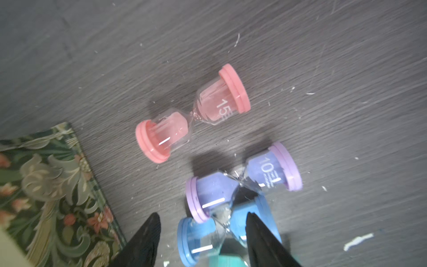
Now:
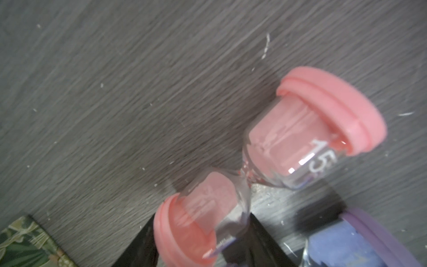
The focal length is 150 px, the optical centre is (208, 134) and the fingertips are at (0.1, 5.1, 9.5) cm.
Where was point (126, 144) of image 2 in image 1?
[147, 83]
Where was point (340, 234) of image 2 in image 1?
[264, 157]
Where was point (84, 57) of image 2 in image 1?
[135, 26]
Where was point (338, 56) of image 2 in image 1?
[275, 53]
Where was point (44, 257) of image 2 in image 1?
[71, 156]
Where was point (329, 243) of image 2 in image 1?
[256, 163]
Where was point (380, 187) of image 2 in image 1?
[296, 139]
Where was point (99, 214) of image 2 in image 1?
[117, 130]
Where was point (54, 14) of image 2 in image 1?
[124, 0]
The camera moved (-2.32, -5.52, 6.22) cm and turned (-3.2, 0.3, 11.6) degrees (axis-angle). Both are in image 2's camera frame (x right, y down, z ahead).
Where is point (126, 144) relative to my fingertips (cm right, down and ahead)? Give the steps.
Same point in image 1: (147, 83)
Lens distortion: small, but non-square pixels can throw off triangulation
Depth by eye ≈ 10.8 cm
Right of the camera = (x - centre x) × depth / focal length = (126 - 208) × 10.8 / 150 = -5.9 cm
Down from the camera = (y - centre y) × depth / focal length = (144 - 134) × 10.8 / 150 = 0.7 cm
From the fingertips = (right, down, depth) - fingertips = (-5.9, 0.7, 10.8) - (0.1, 5.1, 9.5) = (-6.0, -4.4, 1.3) cm
Between the fingers? no
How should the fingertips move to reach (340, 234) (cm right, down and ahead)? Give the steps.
Same point in image 1: (264, 157)
Lens distortion: small
With the camera's turn undone = (264, 157) rotated by (3.2, -0.3, -11.6) degrees = (265, 137)
Disparity in y = 137 - 234 = -97 px
Pixels from centre = 137 - 134 = 3 px
Depth = (focal length × move down - pixels from centre × move ahead) / disparity = (150 × (-5.52) - 3 × 6.22) / (-97) = (-828 - 18.66) / (-97) = -846.66 / (-97) = 8.7 cm
Right of the camera ≈ 7.7 cm
Down from the camera ≈ 5.5 cm
From the fingertips = (right, down, depth) - fingertips = (7.7, 5.5, 8.7) - (0.1, 5.1, 9.5) = (7.6, 0.4, -0.8) cm
Between the fingers? no
